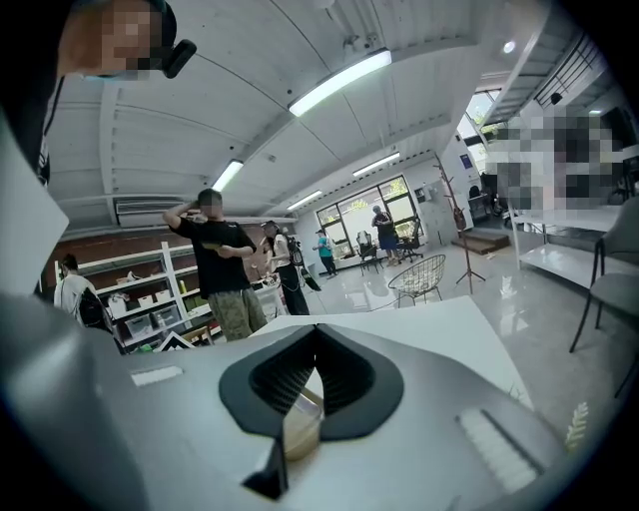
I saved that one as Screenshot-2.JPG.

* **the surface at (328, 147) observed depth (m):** 2.70
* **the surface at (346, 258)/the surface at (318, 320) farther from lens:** surface at (346, 258)
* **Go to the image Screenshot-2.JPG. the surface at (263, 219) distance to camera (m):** 4.54
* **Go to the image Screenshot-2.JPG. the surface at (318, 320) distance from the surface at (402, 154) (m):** 4.85
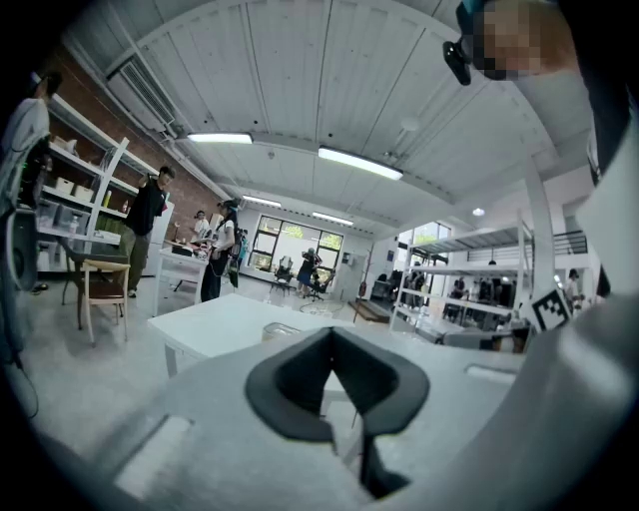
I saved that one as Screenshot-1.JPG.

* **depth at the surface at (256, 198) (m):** 4.16
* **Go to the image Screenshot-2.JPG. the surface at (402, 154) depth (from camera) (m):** 3.47
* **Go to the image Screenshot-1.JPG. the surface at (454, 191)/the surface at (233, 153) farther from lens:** surface at (233, 153)
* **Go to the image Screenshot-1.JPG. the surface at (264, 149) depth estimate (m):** 2.38
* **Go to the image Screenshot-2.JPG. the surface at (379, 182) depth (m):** 4.18
